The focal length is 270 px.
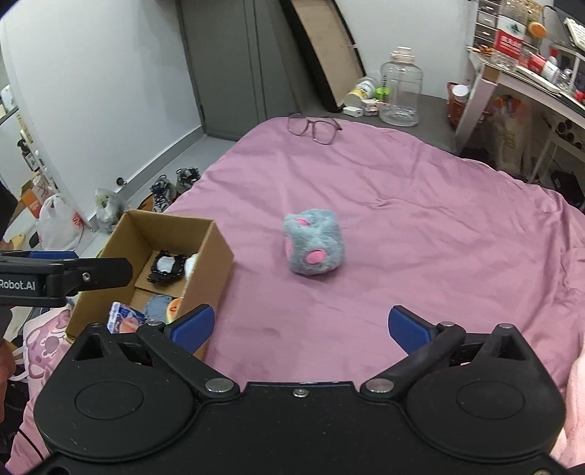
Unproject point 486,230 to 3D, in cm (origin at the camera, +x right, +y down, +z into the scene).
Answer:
(30.9, -1.8, 37.9)

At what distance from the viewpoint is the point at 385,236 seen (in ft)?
1.293

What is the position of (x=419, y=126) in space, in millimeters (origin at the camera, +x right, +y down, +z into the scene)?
(338, -325, 675)

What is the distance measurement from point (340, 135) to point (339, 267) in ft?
1.091

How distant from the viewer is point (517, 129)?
2.006 ft

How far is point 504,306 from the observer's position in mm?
290

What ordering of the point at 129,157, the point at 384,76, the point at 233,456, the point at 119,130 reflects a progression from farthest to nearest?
the point at 129,157 → the point at 119,130 → the point at 384,76 → the point at 233,456

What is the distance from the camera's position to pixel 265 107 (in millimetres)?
1273

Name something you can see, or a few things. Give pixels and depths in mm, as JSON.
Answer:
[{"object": "grey plush toy", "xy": [313, 247], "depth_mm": 320}, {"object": "pink bedspread", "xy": [421, 219], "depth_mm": 407}]

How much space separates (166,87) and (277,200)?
1.280 meters

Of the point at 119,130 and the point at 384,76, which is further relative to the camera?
the point at 119,130

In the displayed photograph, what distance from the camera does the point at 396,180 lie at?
0.469m

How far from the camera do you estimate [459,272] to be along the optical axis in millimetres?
335

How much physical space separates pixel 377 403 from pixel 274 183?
1.513ft

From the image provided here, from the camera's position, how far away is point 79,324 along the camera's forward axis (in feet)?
0.798

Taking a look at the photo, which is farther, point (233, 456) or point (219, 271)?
point (219, 271)

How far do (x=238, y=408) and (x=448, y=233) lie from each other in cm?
41.9

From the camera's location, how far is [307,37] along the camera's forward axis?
602mm
